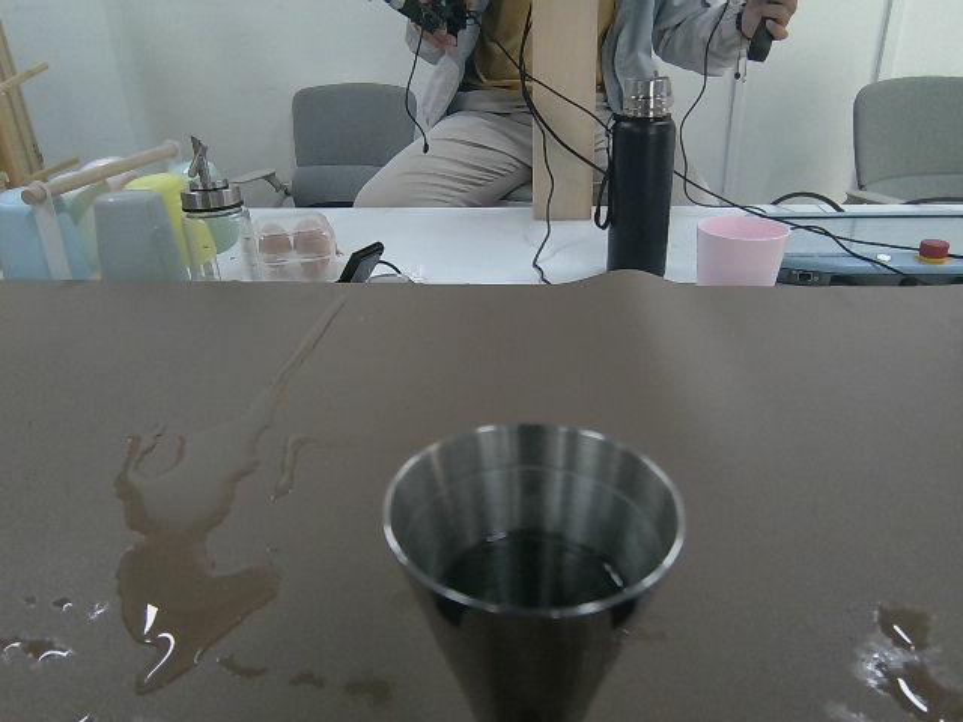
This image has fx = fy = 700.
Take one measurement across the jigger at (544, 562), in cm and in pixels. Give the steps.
Real span ≈ 4.3 cm
Edge pixels: (430, 620), (677, 496)
Span in pixels = √((677 − 430)² + (620 − 496)²) = 276 px
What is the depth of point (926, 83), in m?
1.764
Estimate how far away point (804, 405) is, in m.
0.363
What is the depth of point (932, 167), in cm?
185.2
